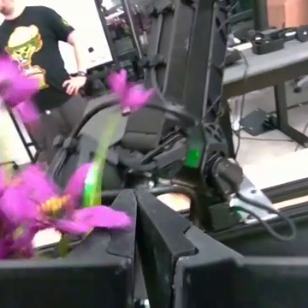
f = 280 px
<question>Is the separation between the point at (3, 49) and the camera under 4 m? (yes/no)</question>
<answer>Yes.</answer>
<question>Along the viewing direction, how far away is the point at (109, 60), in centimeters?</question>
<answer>The camera is 270.9 cm from the point at (109, 60).</answer>
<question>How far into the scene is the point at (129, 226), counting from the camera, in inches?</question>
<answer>It's about 2.9 in away.</answer>
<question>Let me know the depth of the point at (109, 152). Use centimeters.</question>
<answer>Roughly 28.9 cm from the viewpoint.</answer>
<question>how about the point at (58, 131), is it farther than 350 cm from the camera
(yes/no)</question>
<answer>No.</answer>
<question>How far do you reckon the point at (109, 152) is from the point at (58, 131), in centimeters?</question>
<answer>Somewhere around 176.6 cm.</answer>
